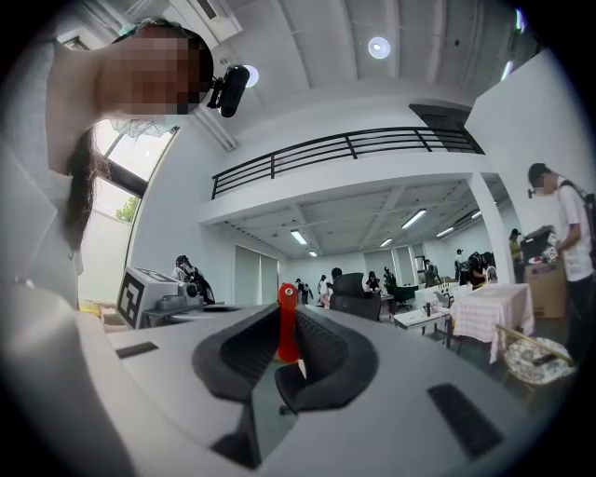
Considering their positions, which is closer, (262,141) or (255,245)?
(262,141)

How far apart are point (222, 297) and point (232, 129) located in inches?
190.31

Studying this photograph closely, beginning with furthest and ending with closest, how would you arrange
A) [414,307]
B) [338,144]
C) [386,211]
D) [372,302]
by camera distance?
1. [414,307]
2. [386,211]
3. [338,144]
4. [372,302]

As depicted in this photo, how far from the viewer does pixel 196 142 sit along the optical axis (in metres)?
2.716

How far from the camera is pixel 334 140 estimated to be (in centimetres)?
247.4

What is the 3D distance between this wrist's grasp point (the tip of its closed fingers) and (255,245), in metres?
4.893

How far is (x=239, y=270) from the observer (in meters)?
4.009

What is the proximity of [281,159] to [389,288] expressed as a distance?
4992 mm

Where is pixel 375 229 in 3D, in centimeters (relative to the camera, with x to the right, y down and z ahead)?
(260.9, -27.1, 398.7)

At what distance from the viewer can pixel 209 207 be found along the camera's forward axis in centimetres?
276.8

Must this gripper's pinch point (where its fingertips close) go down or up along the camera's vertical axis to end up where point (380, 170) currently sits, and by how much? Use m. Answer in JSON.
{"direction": "up", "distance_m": 1.073}

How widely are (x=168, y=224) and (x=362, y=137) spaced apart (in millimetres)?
4133

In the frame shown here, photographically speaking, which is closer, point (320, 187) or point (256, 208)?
point (320, 187)

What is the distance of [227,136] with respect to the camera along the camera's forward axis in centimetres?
319.2

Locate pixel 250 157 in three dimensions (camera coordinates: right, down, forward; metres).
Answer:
(-1.006, -1.986, 3.124)

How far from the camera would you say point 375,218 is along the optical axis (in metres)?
3.515

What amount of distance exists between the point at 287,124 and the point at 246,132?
1.291m

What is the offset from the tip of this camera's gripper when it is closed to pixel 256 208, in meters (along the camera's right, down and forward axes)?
(-0.620, -0.589, 2.321)

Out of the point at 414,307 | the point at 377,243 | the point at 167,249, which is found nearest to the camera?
the point at 167,249

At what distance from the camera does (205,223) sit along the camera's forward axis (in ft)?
9.215

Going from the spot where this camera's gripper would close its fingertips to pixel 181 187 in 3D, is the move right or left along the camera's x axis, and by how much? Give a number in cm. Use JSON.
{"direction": "left", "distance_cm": 228.6}

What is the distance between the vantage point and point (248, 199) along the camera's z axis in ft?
8.036

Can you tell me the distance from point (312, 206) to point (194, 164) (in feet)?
9.633

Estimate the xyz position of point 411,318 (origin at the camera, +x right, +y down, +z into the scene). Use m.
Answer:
(1.540, 1.031, 1.345)

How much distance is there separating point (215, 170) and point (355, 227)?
14.535 feet

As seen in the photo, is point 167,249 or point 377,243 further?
point 377,243

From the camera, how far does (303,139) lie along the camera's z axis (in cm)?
277.3
